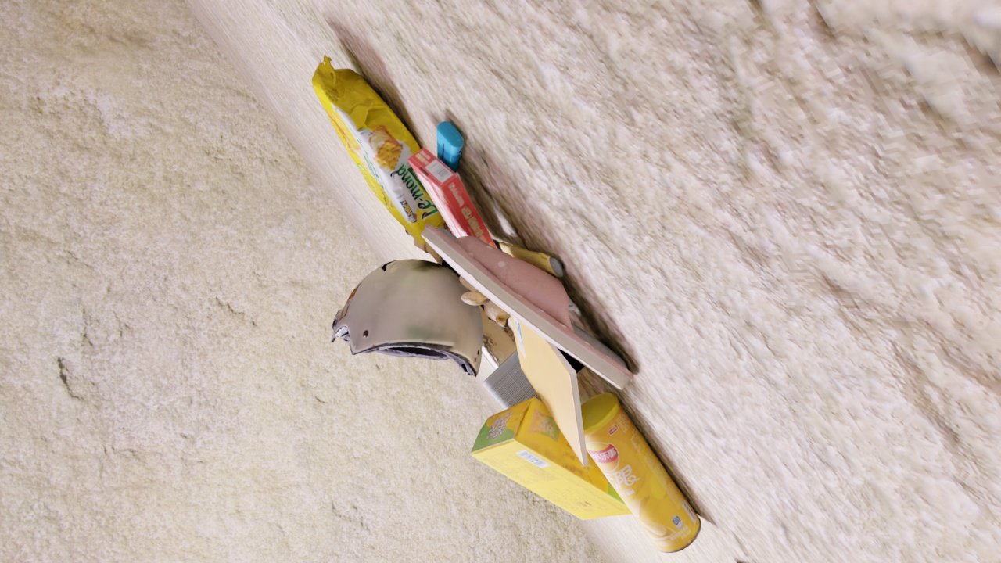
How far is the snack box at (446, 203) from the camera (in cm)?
82.5
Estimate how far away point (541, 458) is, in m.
0.978
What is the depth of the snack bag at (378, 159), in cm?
94.9
